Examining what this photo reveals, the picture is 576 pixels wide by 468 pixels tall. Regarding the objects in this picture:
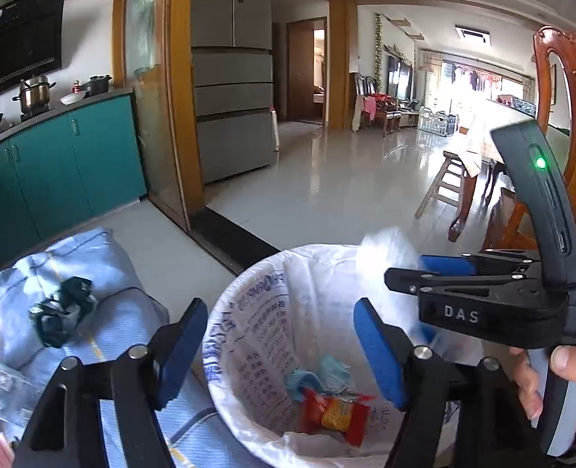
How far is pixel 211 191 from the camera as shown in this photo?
1.683 meters

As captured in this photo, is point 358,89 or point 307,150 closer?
point 307,150

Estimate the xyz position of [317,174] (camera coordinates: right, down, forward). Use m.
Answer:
(0.233, -0.475, 1.998)

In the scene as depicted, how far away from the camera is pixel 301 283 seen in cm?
33.3

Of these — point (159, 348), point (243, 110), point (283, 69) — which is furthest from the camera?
point (283, 69)

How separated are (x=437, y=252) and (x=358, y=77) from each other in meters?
3.584

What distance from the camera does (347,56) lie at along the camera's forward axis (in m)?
3.219

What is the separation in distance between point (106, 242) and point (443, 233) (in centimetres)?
151.7

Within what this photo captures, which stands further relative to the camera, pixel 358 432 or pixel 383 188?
pixel 383 188

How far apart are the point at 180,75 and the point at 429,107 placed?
18.081 ft

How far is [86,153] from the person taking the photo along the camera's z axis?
1120mm

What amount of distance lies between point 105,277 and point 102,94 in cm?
148.1

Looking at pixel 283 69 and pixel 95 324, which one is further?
pixel 283 69

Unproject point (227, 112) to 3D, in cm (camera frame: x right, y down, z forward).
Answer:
(-41.9, -85.7, 160.9)

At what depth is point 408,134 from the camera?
405.9 centimetres

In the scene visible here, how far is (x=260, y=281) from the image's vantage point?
0.293 meters

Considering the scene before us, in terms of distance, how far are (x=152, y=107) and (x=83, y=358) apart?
1293 mm

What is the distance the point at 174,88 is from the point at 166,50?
0.816 ft

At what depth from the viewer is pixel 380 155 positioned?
2.618 metres

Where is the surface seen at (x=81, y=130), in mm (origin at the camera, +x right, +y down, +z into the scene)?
(-1203, -618, 1036)

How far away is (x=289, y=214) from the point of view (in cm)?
143.7

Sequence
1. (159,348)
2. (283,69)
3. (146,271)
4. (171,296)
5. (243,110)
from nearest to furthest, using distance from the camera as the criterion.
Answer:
(159,348) < (171,296) < (146,271) < (243,110) < (283,69)

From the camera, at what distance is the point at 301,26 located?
357.9 centimetres
